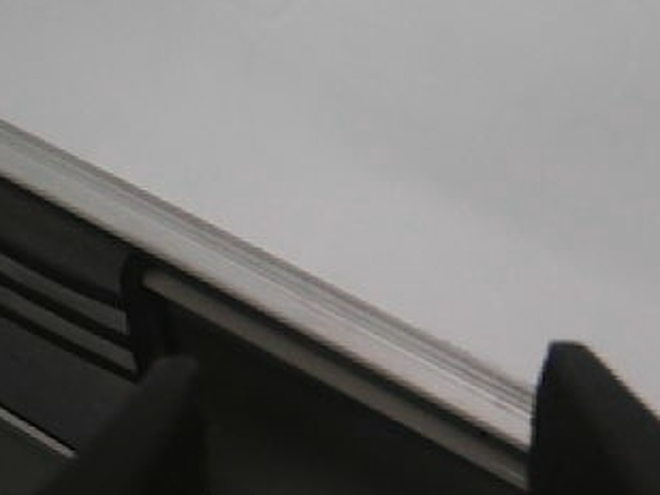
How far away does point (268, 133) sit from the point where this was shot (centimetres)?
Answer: 35.6
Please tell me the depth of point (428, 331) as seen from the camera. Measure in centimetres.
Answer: 35.1
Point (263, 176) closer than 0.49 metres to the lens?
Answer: yep
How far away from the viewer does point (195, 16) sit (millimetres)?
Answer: 355
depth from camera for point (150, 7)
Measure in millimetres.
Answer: 361
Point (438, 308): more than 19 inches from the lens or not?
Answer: nope
